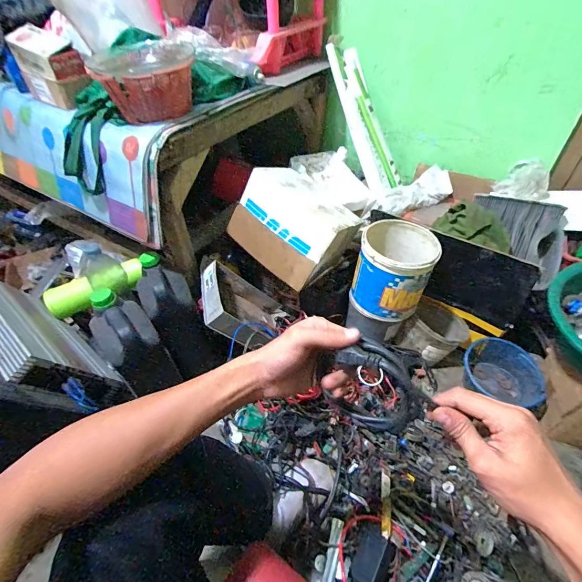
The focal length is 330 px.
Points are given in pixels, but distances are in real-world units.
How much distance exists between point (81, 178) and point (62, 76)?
22.6 centimetres

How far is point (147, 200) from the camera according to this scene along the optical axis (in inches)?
27.81

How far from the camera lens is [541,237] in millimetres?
818

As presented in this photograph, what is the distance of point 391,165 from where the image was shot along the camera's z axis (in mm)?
1069

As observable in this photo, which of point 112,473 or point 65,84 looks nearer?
point 112,473

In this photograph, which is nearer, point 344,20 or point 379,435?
point 379,435

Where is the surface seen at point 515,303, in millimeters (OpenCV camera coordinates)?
(540, 31, 803)

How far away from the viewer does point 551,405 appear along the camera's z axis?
2.594 feet

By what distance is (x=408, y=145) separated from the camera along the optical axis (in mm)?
1102

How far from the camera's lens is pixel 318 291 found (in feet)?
3.28

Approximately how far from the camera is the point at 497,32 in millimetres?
818

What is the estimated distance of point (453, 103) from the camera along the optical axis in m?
0.96

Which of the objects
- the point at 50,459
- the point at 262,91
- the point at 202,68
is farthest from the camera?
the point at 262,91

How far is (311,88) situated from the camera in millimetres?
999

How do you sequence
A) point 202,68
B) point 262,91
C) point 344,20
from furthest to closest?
point 344,20
point 262,91
point 202,68

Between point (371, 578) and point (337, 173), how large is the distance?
1.05 m

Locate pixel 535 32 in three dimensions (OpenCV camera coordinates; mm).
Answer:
(574, -606, 784)

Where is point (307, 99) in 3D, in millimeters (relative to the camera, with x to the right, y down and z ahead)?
(51, -588, 1027)

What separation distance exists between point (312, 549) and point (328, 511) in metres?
0.07

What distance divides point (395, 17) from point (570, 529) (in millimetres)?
1143

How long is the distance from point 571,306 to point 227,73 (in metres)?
0.91

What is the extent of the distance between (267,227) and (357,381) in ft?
1.47

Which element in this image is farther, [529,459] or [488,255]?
[488,255]
